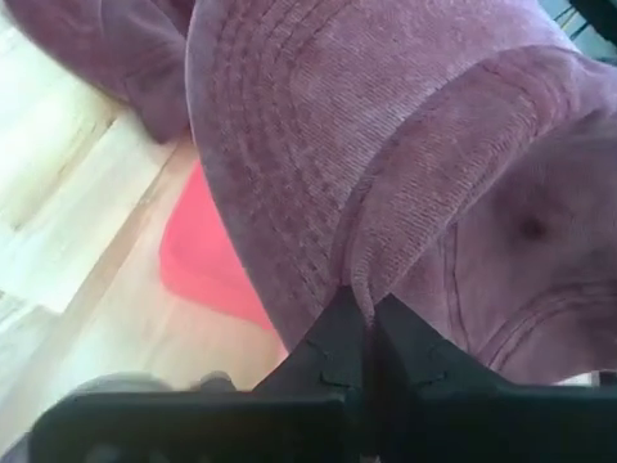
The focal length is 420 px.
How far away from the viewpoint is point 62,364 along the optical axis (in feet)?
0.794

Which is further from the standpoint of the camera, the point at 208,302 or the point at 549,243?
the point at 208,302

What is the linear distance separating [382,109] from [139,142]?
0.260 meters

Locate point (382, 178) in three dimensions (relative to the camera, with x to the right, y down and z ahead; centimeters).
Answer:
(1.9, -1.3, 10.4)

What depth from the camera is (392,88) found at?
0.366 ft

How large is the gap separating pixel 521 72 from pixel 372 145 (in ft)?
0.145

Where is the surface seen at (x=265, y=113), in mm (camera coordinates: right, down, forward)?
(-12, -33, 119)

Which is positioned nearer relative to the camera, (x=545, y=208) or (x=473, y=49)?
(x=473, y=49)

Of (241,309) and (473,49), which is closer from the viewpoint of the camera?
(473,49)

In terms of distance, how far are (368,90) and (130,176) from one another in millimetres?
243

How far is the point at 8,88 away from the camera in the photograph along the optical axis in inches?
11.44

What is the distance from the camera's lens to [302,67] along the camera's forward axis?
0.386 feet

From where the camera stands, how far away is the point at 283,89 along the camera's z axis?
118mm

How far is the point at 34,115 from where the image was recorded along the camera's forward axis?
0.292m

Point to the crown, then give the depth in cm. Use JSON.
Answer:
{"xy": [356, 275], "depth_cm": 9.9}

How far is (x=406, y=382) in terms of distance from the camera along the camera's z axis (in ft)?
0.209

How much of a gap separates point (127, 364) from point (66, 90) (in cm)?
20.4

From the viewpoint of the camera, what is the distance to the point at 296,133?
115 millimetres
